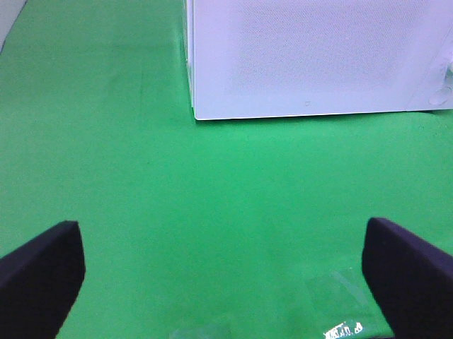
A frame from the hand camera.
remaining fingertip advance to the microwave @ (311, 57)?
Around 15.7 in to go.

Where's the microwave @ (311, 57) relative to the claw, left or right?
From what I can see, right.

